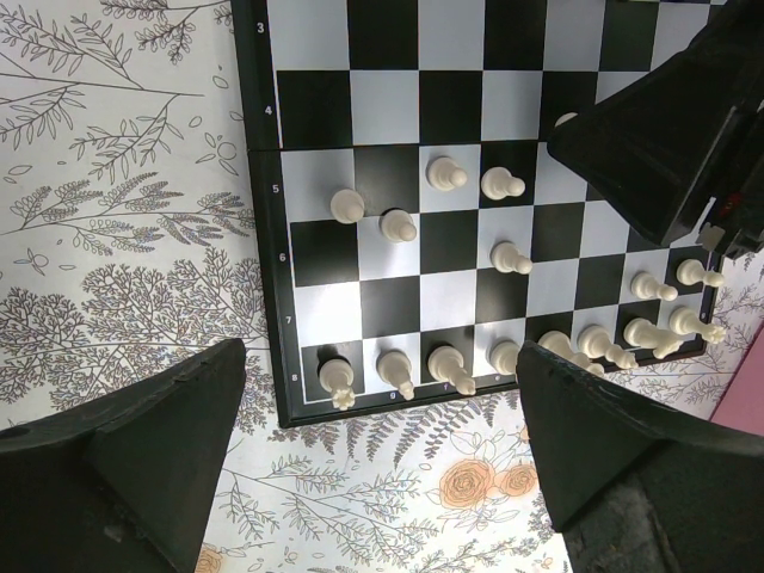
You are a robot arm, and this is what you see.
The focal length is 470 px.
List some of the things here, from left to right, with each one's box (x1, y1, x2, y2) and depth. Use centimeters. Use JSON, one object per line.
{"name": "floral tablecloth", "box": [0, 0, 764, 573], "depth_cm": 21.6}
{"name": "black and white chessboard", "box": [234, 0, 720, 426], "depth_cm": 22.6}
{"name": "white chess piece", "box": [319, 358, 355, 411], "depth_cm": 23.4}
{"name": "white chess piece", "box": [329, 189, 365, 224], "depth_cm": 21.3}
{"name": "white chess piece", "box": [377, 351, 414, 400], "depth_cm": 24.1}
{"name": "white chess piece", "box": [380, 209, 417, 242], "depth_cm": 21.9}
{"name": "white chess piece", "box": [426, 156, 468, 191], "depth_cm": 21.8}
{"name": "white chess piece", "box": [427, 346, 476, 395], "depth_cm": 24.7}
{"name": "white chess piece", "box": [481, 167, 525, 201], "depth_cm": 22.7}
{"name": "white chess piece", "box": [491, 242, 532, 275], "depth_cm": 24.1}
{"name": "white chess piece", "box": [578, 325, 637, 369], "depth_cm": 27.1}
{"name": "white chess piece", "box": [623, 319, 683, 359], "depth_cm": 27.8}
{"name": "white chess piece", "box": [630, 272, 678, 301], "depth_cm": 27.8}
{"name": "white chess piece", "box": [668, 307, 726, 344], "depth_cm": 28.8}
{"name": "white chess piece", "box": [677, 259, 725, 288], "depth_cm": 27.8}

